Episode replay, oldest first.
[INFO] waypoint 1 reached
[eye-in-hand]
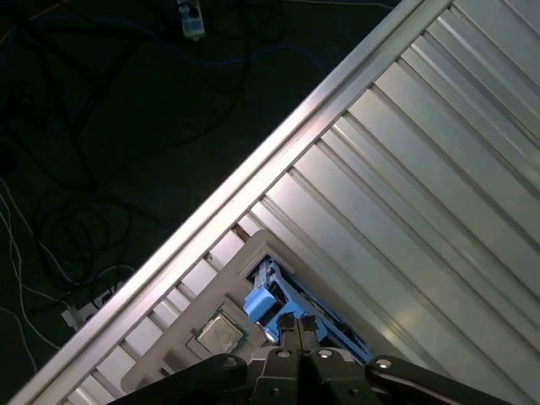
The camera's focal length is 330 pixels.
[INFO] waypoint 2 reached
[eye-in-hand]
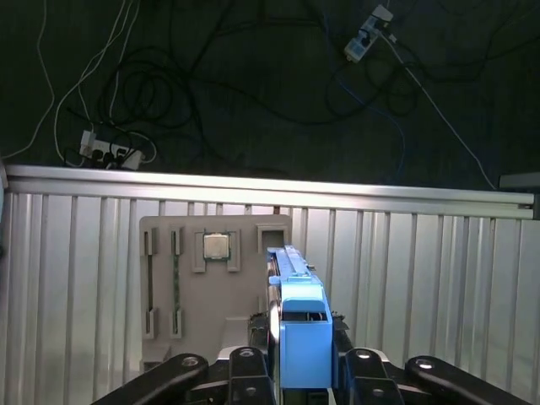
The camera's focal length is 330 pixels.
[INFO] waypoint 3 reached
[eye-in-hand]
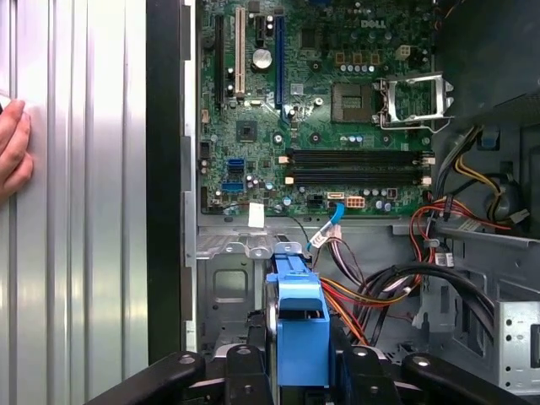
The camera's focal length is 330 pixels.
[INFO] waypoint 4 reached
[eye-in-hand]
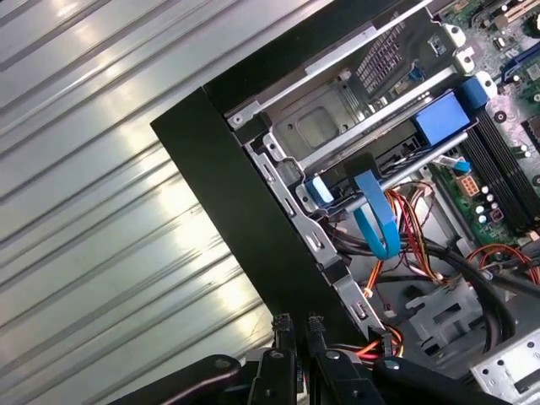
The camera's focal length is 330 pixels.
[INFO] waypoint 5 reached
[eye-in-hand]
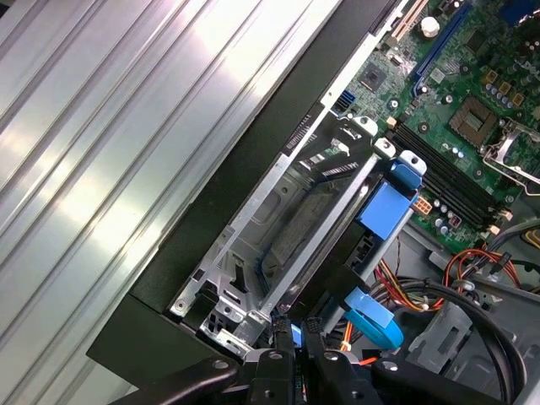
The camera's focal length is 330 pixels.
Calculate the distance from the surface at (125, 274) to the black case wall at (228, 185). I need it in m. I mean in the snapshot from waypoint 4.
Just about 0.244 m.
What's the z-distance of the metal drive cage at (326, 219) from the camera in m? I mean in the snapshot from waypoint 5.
Looks like 0.185 m.
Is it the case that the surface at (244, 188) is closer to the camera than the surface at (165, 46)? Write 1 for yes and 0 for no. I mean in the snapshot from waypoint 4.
1
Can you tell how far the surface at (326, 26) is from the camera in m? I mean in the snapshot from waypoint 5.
Close to 0.163 m.
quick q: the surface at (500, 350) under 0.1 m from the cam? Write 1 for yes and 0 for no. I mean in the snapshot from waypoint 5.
0
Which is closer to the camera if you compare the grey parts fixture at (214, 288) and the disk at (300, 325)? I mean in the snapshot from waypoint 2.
It's the disk.
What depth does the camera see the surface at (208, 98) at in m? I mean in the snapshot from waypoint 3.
Maybe 0.342 m.
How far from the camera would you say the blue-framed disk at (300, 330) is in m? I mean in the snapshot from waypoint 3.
Somewhere near 0.131 m.
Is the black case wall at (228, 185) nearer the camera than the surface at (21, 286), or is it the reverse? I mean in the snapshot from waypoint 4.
Looks like the black case wall at (228, 185).
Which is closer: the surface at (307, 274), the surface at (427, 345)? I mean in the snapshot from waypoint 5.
Closer: the surface at (307, 274)
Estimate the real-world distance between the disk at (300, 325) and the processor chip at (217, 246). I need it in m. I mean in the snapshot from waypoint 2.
Around 0.329 m, point to point.
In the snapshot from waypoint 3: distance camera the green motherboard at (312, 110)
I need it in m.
Maybe 0.348 m.
